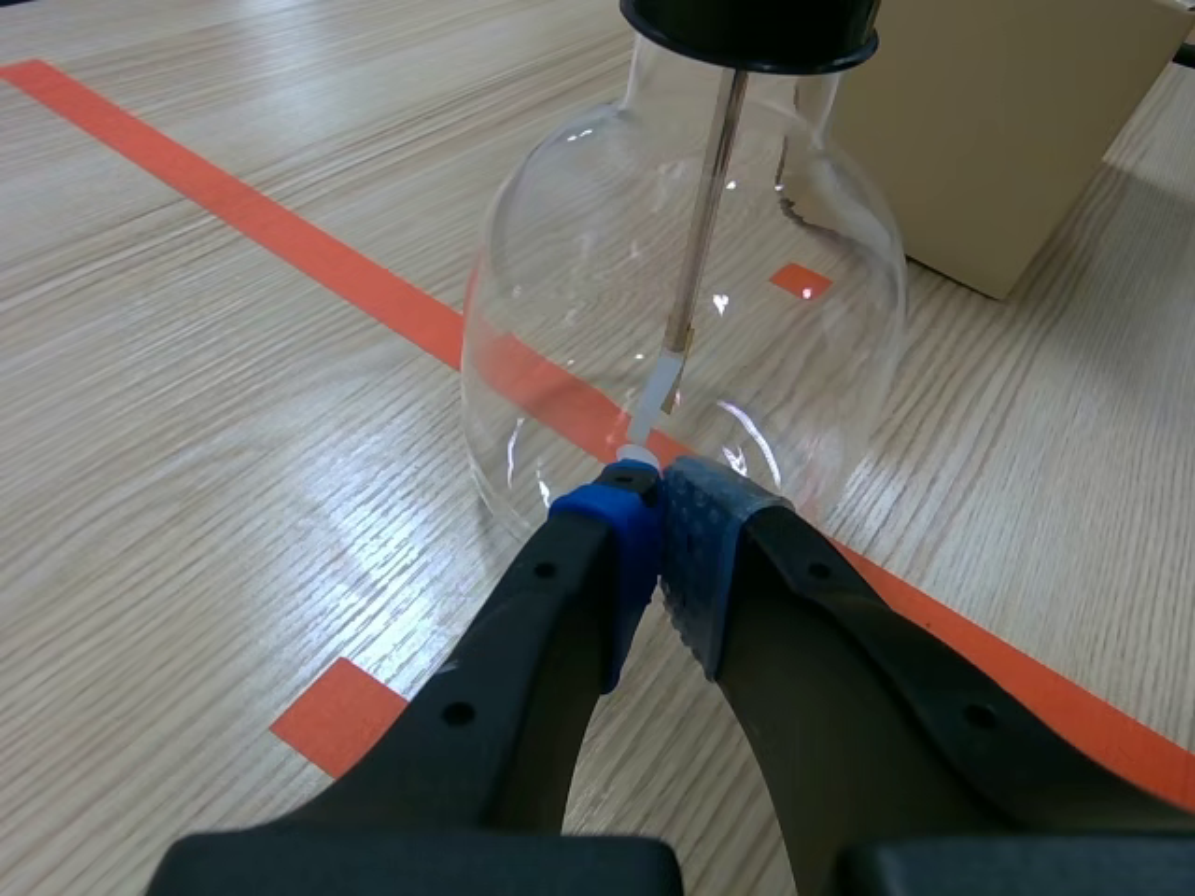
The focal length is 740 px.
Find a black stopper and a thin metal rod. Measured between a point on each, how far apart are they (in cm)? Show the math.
Black stopper: pixel (757, 36), depth: about 10.0 cm
Thin metal rod: pixel (732, 88), depth: about 10.6 cm
Offset across the image: about 0.5 cm
Depth offset = 10.6 - 10.0 = 0.6 cm
Distance = sqrt(offset across the image^2 + depth offset^2) = sqrt(0.5^2 + 0.6^2) = 0.8 cm
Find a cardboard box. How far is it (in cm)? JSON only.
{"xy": [984, 112], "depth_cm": 24.3}
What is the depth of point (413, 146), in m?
0.304
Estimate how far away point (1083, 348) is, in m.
0.265
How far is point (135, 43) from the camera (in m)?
0.337
